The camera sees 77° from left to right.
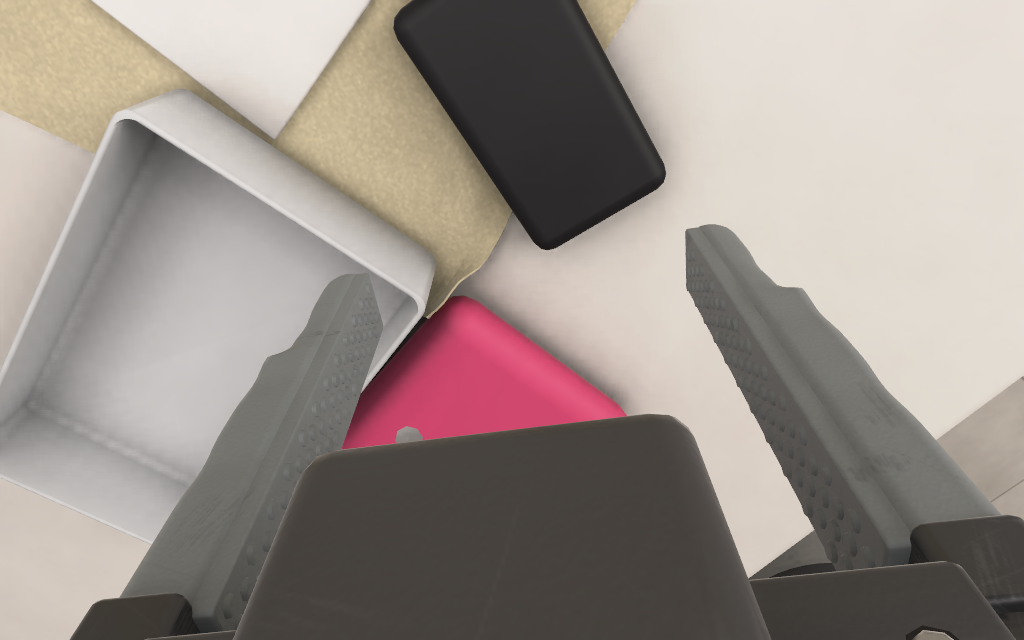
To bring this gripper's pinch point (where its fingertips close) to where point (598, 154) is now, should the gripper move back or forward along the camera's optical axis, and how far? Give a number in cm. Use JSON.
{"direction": "forward", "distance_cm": 10.7}

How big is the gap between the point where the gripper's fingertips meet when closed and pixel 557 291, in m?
0.168

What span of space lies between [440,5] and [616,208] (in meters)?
0.110

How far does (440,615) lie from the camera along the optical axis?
0.037 metres

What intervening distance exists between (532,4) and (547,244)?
9.9cm

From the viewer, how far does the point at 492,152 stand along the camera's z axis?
27.5cm

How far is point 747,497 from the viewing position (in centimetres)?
40.5

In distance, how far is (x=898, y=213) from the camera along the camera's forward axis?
1.030 feet

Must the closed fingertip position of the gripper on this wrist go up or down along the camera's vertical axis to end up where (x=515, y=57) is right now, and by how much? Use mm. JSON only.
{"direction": "up", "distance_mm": 94}

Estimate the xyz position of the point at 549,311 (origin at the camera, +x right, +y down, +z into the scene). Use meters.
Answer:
(0.020, -0.004, 0.341)

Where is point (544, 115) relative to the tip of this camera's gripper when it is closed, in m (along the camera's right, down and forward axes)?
(0.009, -0.074, 0.099)

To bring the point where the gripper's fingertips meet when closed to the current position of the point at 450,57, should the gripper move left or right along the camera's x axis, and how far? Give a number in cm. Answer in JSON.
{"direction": "left", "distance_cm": 2.9}

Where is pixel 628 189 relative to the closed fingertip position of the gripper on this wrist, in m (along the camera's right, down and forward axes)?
(0.047, -0.046, 0.114)

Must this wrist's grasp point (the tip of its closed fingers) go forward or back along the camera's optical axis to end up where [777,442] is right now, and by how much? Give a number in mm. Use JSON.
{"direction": "back", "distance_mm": 61}

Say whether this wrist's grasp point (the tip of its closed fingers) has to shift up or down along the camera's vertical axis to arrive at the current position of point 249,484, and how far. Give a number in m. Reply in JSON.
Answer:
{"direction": "down", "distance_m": 0.036}

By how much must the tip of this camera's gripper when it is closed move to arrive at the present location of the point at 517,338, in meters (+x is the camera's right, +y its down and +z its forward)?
(-0.001, 0.020, 0.159)

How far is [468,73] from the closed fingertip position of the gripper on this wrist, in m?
0.129

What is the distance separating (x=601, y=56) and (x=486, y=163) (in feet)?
0.208

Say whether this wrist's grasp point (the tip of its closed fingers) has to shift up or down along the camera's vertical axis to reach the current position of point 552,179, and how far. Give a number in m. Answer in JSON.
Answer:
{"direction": "up", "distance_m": 0.050}

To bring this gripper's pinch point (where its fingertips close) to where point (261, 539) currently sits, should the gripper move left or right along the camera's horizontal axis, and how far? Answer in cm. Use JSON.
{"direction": "left", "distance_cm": 4.1}
